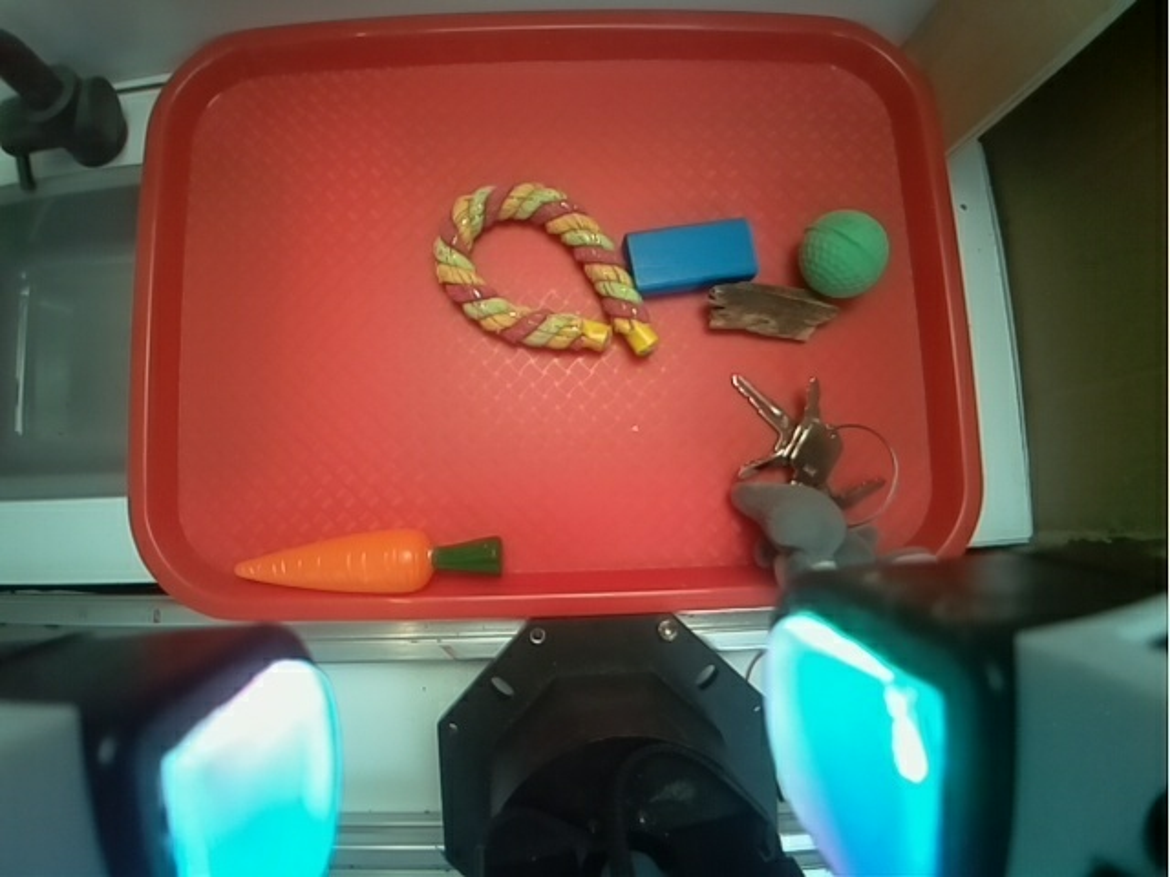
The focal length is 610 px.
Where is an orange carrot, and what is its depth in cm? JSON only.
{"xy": [368, 561], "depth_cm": 26.5}
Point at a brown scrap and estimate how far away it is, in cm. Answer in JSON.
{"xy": [768, 311], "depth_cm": 28.9}
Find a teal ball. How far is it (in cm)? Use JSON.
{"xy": [841, 253], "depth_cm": 27.5}
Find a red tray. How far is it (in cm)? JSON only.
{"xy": [313, 404], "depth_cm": 28.8}
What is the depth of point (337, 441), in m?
0.29
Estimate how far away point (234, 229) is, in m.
0.29
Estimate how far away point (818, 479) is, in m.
0.28
